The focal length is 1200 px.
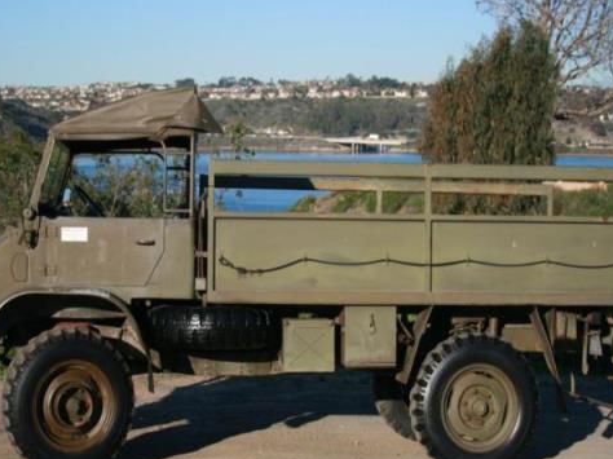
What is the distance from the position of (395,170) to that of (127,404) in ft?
9.29

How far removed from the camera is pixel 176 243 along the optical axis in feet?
31.4

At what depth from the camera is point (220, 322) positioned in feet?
31.6

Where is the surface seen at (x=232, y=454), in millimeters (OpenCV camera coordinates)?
(-624, 1889, 10066)

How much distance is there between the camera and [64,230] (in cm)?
961

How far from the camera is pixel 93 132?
9.87 metres

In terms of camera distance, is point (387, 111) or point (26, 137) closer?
point (26, 137)

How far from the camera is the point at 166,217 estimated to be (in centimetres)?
972

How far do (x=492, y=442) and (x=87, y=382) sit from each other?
10.7ft

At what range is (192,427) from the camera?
11149 millimetres

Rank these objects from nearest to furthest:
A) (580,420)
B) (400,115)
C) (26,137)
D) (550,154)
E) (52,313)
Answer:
(52,313) → (580,420) → (550,154) → (26,137) → (400,115)

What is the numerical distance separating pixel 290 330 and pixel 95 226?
178 centimetres

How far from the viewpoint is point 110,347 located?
371 inches

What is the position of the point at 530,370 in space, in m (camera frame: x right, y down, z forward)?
(1.85, 1.16, 9.86)

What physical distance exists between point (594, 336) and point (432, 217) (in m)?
1.82

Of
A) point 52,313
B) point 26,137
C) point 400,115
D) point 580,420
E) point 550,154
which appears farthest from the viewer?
point 400,115

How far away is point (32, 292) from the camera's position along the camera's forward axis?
9.37 metres

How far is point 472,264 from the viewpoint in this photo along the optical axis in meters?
9.70

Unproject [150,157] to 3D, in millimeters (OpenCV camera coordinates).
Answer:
(-1373, -638, 10610)

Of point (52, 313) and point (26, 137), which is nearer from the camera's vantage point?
point (52, 313)

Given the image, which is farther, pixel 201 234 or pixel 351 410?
pixel 351 410

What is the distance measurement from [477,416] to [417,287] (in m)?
1.17

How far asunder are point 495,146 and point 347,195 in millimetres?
2984
